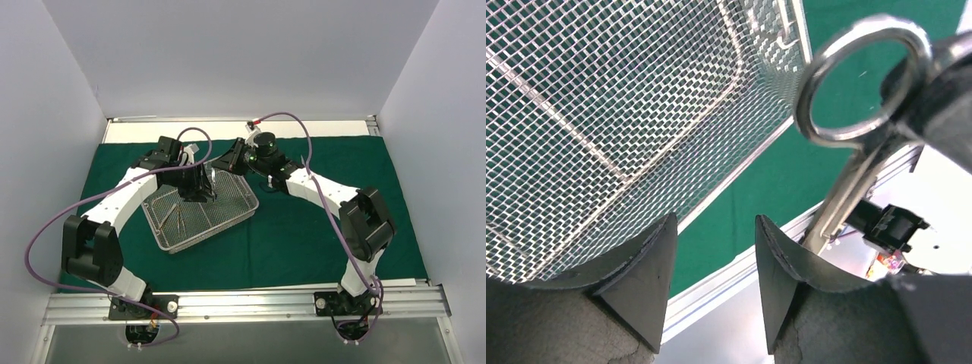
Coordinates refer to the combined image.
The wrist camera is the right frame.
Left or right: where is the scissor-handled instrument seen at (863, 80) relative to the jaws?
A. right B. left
A. right
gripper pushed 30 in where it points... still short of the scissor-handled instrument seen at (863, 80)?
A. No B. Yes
A. No
